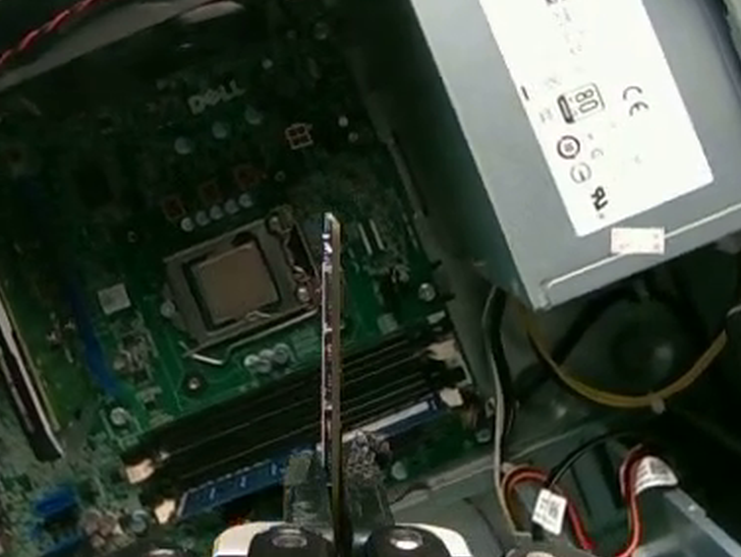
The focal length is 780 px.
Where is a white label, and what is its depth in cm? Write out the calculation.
Location: (567, 14)
Opposite edges: (527, 112), (664, 56)
Size in pixels = sqrt((664 - 527)**2 + (112 - 56)**2) = 148 px
True size ~ 4.2 cm
Distance from the camera = focal length * true size / size in pixels = 780 * 4.2 / 148 = 22.1 cm
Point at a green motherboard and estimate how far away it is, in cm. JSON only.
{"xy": [120, 211], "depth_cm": 36.8}
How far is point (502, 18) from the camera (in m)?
0.222
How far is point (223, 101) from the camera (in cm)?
36.6
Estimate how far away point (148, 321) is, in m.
0.369
